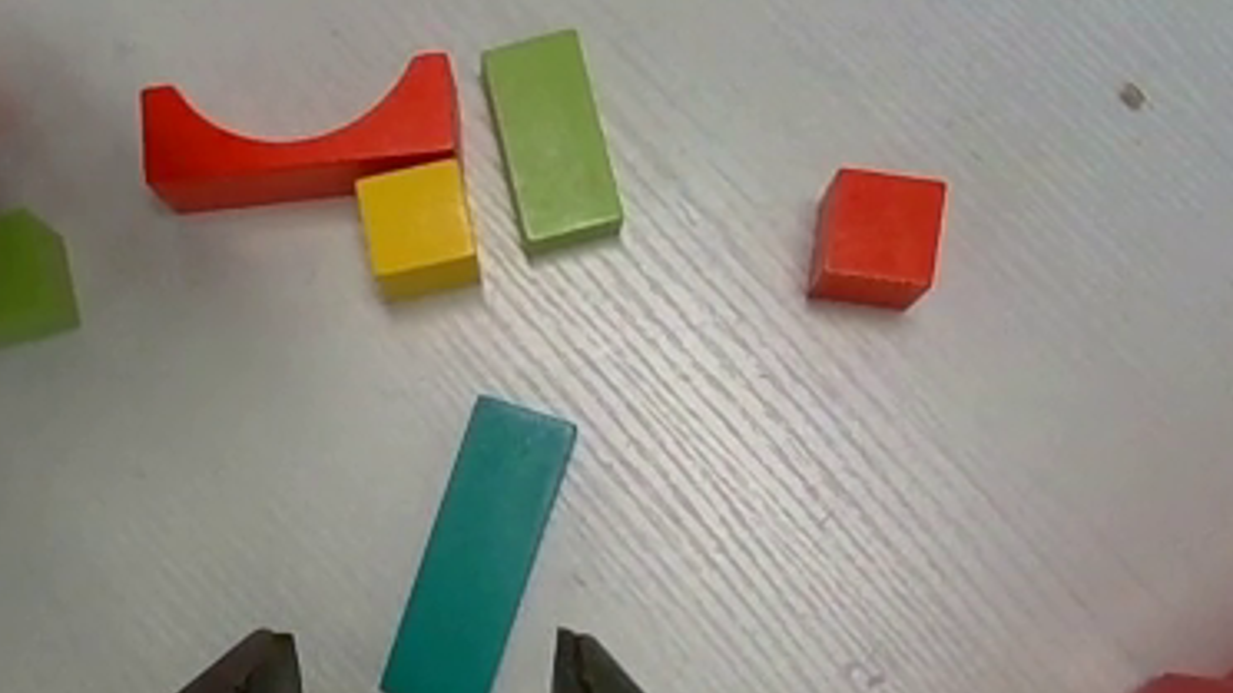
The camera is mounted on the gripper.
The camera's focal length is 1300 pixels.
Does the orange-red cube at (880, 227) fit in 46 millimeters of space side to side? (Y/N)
Y.
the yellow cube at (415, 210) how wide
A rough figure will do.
25 millimeters.
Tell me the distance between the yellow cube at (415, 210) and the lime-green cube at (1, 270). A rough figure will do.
101 millimeters.
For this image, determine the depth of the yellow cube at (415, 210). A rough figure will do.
305 millimeters.
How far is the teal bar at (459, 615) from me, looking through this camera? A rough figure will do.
312 millimeters.
